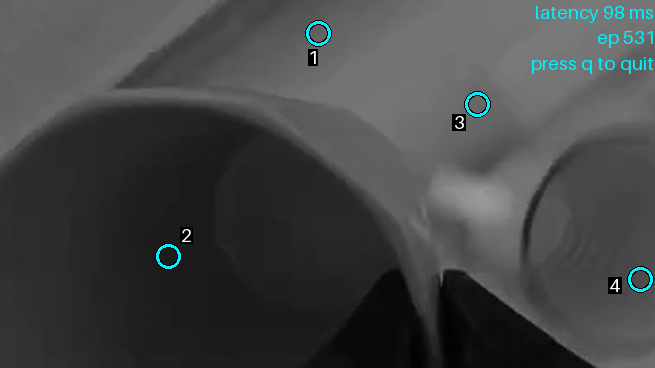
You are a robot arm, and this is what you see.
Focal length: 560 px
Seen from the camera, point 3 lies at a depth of 30.6 cm.
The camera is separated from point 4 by 23.7 cm.
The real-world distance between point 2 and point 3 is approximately 21.0 cm.
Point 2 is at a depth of 15.0 cm.
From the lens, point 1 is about 29.7 cm away.
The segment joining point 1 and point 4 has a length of 19.7 cm.
